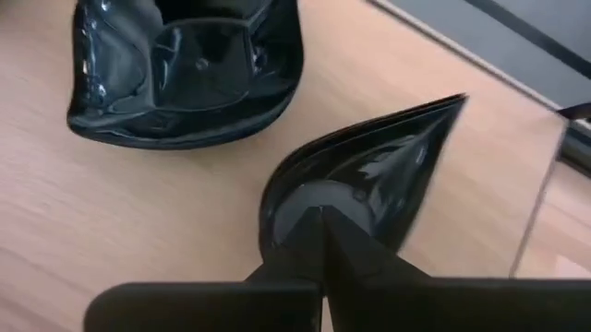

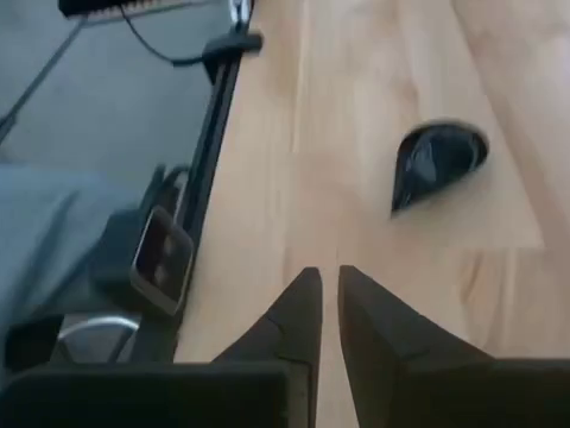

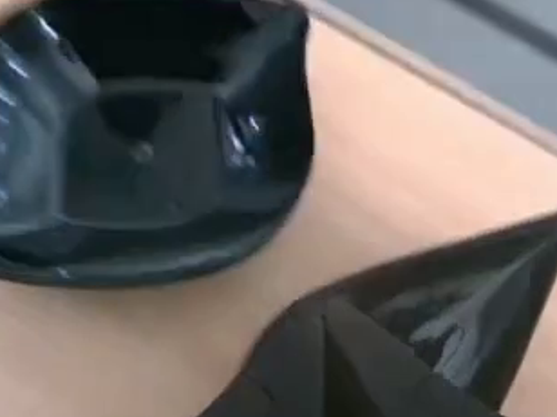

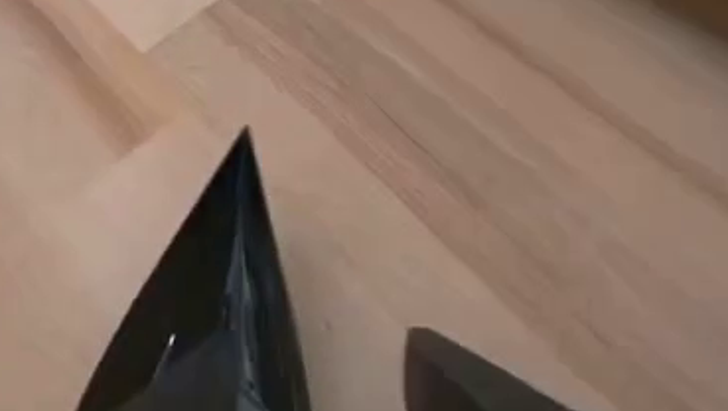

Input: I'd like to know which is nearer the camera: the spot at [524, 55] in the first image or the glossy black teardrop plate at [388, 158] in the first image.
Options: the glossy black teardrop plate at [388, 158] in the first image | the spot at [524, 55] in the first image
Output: the glossy black teardrop plate at [388, 158] in the first image
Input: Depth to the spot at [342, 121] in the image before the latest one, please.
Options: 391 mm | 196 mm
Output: 196 mm
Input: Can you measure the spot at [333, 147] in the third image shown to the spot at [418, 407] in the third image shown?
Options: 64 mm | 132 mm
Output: 132 mm
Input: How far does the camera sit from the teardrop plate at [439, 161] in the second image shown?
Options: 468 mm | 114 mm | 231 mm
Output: 231 mm
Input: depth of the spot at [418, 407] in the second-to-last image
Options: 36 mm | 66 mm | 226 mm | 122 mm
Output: 66 mm
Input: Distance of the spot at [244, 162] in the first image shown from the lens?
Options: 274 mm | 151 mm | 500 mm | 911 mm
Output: 151 mm
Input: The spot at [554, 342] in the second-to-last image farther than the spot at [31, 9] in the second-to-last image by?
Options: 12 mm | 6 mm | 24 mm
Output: 24 mm
